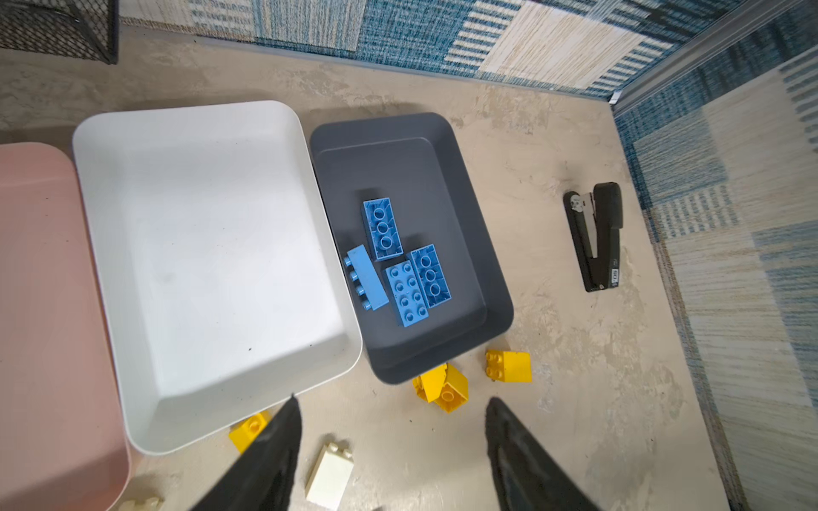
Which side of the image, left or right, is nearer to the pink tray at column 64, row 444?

left

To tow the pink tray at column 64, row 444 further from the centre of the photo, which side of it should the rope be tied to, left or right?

left

